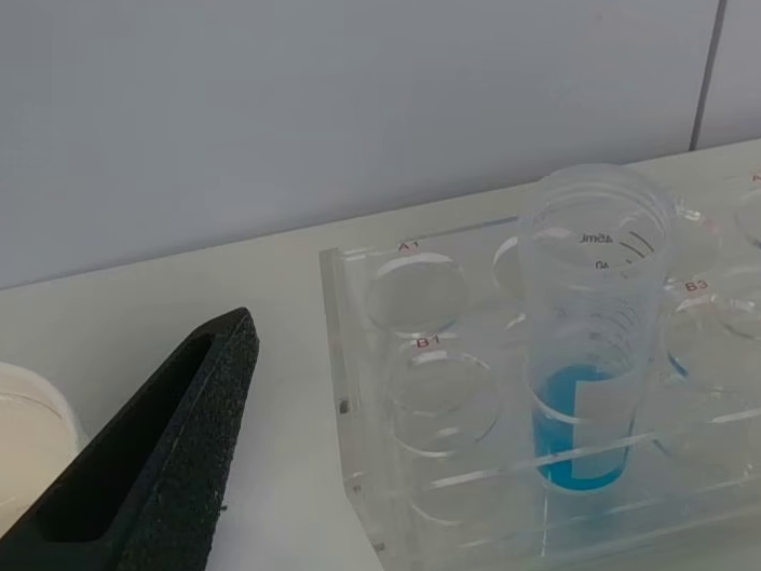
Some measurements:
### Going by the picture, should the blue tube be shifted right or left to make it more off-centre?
right

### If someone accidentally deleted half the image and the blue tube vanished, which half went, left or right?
right

